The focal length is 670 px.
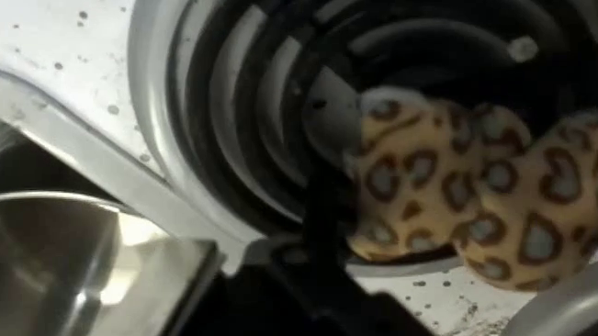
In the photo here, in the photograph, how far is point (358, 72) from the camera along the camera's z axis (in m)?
0.164

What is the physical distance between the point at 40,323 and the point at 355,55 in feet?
0.700

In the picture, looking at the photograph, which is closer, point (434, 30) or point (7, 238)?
point (434, 30)

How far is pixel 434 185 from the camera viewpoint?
0.471ft

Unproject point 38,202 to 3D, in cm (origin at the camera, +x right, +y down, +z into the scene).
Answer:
(-11.1, 1.4, 30.1)

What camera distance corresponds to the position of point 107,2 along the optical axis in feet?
0.558

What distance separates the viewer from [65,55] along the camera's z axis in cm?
18.1

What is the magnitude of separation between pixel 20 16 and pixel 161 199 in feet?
0.213

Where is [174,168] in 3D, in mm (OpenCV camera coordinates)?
(-34, 0, 192)

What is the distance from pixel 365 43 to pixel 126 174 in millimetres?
84

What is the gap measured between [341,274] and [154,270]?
3.1 centimetres

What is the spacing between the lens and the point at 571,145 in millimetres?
143

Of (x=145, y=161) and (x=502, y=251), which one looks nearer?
(x=502, y=251)

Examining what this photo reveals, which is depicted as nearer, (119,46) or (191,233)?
(119,46)

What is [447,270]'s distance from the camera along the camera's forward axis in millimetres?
215

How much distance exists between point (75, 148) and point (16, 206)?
11.7 cm

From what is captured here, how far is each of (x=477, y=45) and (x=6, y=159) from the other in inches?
6.05

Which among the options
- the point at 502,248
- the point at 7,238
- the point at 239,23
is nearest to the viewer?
the point at 502,248

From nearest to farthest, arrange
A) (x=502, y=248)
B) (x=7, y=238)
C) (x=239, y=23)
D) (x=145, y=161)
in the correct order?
(x=502, y=248) → (x=239, y=23) → (x=145, y=161) → (x=7, y=238)

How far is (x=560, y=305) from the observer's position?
0.216 metres

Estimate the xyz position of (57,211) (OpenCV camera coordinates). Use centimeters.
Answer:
(-10.4, 1.9, 30.5)

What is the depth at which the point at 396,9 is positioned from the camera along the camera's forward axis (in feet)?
0.502

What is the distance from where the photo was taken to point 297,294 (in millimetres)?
110
